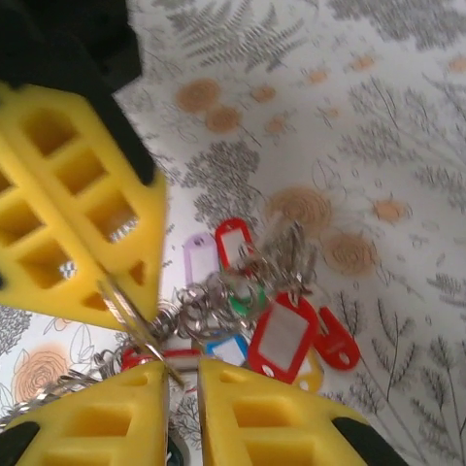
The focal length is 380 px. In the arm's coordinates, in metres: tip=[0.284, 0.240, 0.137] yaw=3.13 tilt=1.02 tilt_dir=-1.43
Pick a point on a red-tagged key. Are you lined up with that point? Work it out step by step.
Red-tagged key: at (336, 347)
Going straight down, the gripper lands at: (243, 425)
Offset right in the picture ≈ 0.052 m
Offset up in the picture ≈ 0.033 m
Picture right, in the arm's axes = (cos(yaw), sin(yaw)) = (cos(3.13), sin(3.13)) = (-1.000, 0.012)
Picture up, in the arm's axes = (-sin(yaw), cos(yaw)) = (-0.012, -1.000)
Move = offset right × picture right + offset up × picture up = 0.052 × (-1.000, 0.012) + 0.033 × (-0.012, -1.000) = (-0.052, -0.032) m
New position = tip + move = (0.284, 0.240) + (-0.052, -0.032) = (0.232, 0.208) m
Distance to move = √((-0.052)² + (-0.032)²) = 0.061 m
Lined up (within 0.02 m)? 0.061 ≥ 0.02, so no
